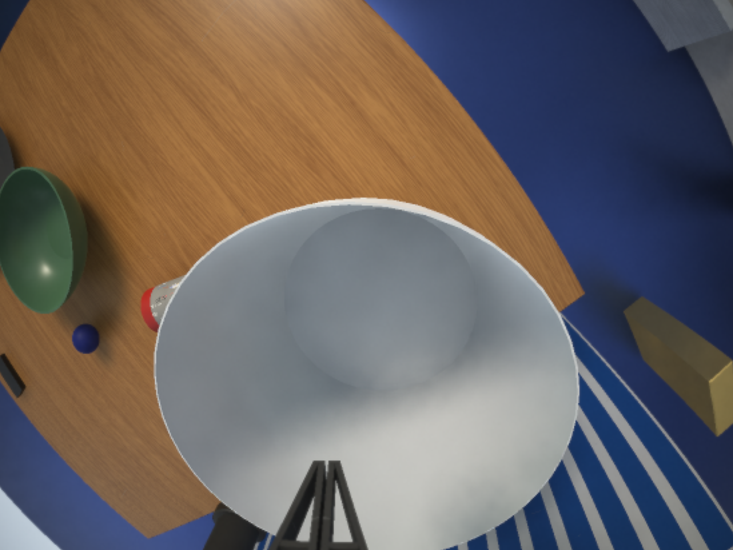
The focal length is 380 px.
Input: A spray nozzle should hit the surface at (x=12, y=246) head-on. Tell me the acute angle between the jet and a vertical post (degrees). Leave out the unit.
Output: 65
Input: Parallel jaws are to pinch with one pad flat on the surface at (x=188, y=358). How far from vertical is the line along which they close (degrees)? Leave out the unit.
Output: 87
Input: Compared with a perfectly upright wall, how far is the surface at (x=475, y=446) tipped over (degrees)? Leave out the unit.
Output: 5
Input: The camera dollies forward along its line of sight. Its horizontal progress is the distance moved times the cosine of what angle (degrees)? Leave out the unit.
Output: 73
